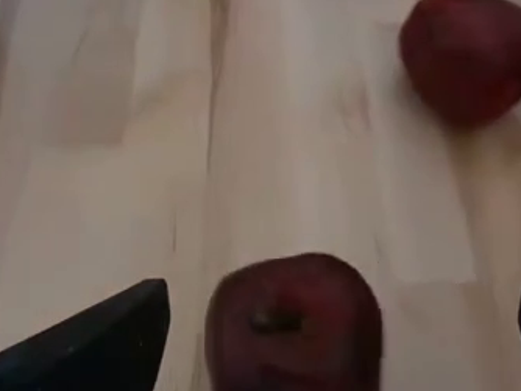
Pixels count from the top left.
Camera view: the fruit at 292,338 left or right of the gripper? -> Going by the photo, left.
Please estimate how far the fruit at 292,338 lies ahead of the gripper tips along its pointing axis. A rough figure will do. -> Still 3 centimeters.
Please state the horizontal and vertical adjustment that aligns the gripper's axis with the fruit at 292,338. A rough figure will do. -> It's 1 centimeter left and 3 centimeters down.
